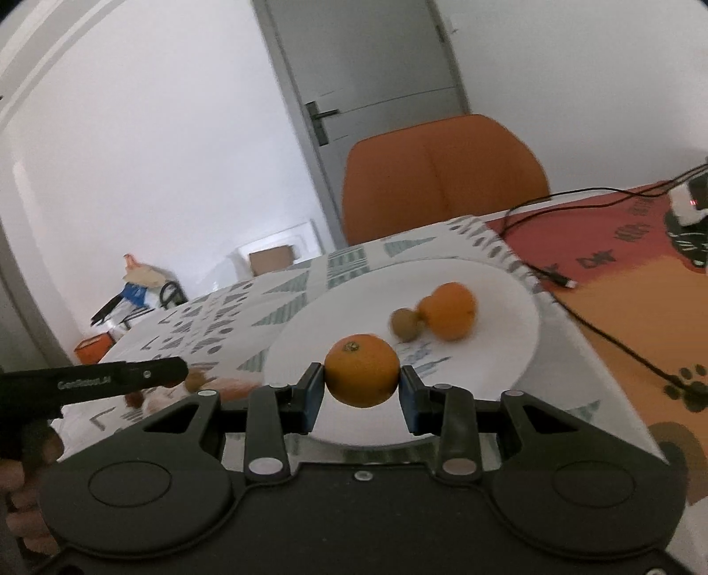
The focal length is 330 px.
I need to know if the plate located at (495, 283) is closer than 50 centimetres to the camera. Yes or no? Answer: yes
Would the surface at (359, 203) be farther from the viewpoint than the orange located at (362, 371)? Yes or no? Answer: yes
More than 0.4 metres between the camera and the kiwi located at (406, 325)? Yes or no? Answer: no
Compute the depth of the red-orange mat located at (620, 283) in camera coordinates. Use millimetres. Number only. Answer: 245
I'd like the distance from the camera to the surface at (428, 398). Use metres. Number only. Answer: 0.096
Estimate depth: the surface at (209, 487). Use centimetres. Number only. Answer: 4.6
